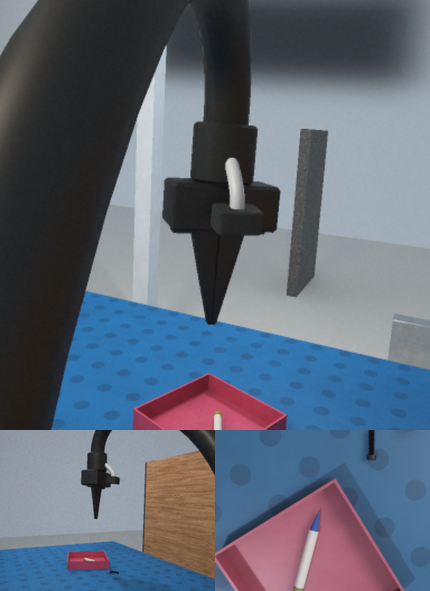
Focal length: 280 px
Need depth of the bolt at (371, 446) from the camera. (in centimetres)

26.6cm

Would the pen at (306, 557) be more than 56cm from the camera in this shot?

no

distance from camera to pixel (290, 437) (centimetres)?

27.3cm

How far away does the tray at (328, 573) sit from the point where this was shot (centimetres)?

28.7cm

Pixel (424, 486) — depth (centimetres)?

27.7cm

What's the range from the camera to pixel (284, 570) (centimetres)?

28.7cm

